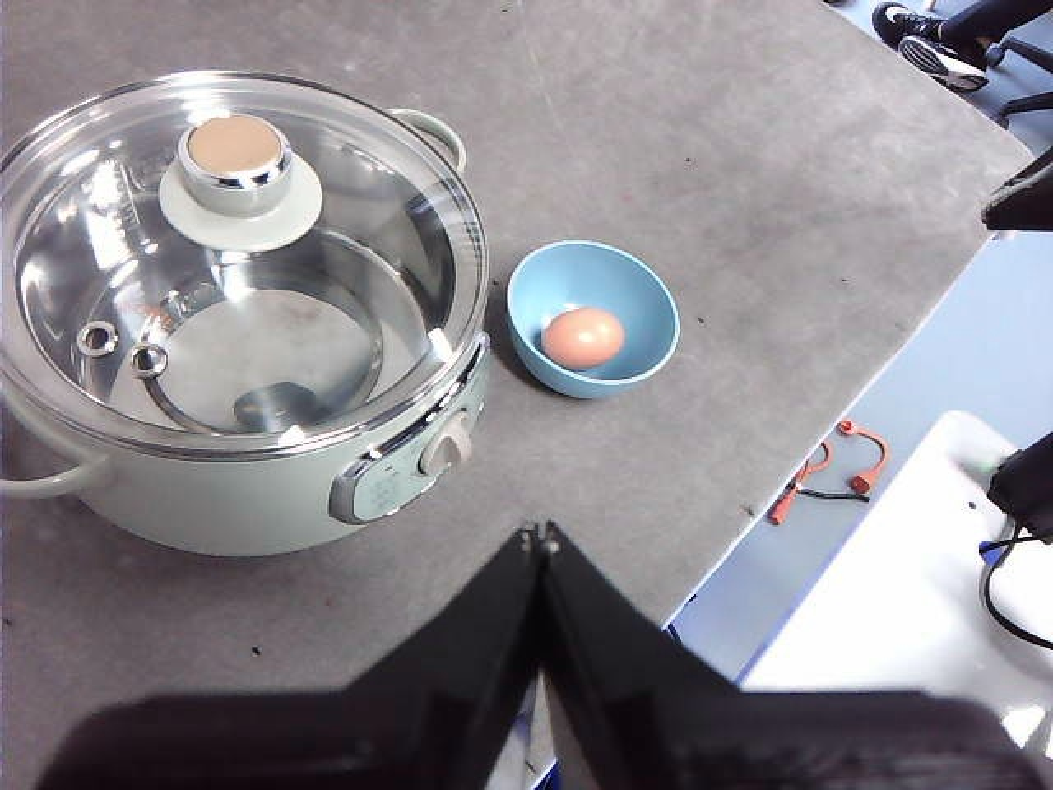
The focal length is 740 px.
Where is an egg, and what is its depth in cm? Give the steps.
Pixel: (583, 338)
Edge pixels: (542, 339), (622, 339)
Size in the image = 622 - 542 = 80 px
True size ~ 5.6 cm
Distance = focal length * true size / size in the image = 740 * 5.6 / 80 = 51.8 cm
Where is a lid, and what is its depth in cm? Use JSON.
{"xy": [232, 341], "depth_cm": 45.9}
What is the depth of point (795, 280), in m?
0.636
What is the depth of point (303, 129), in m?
0.435
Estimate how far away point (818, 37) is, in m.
0.851
